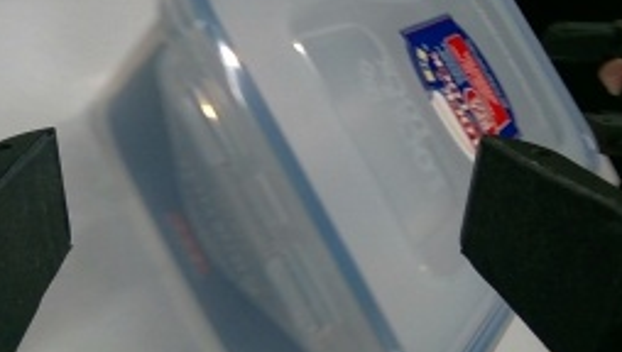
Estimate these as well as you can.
depth from camera for the spot at (454, 86)

Roughly 0.184 metres

Guess how far the spot at (495, 206) is from the lens.

Roughly 0.107 metres

What's the distance between the container at pixel (348, 150) and the spot at (302, 86)?

Roughly 0.020 metres

